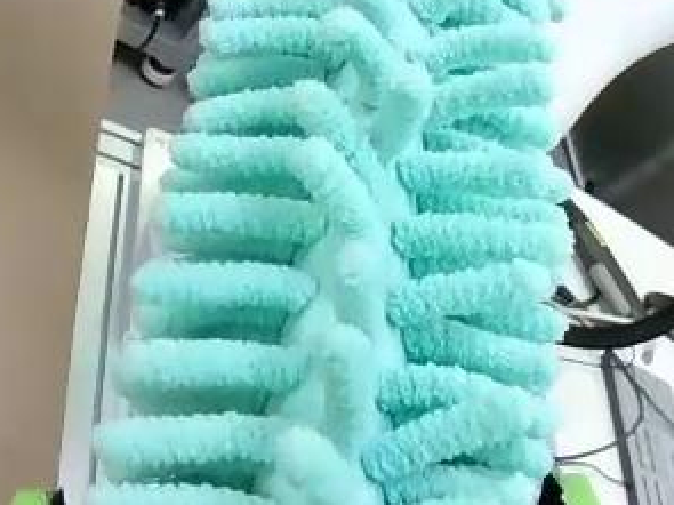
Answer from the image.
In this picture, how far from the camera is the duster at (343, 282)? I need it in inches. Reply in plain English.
The camera is 4.6 inches from the duster at (343, 282).
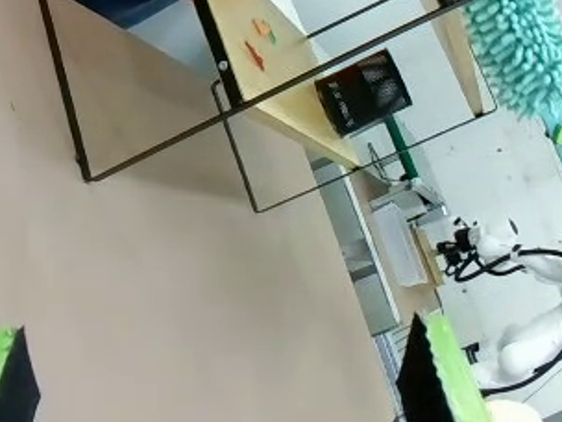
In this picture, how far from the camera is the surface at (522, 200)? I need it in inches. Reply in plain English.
The camera is 154.5 inches from the surface at (522, 200).
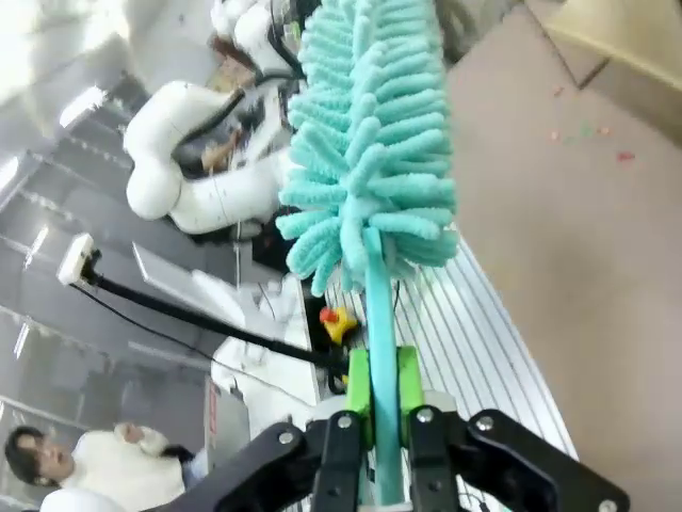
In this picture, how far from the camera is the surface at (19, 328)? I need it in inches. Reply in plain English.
The camera is 81.6 inches from the surface at (19, 328).
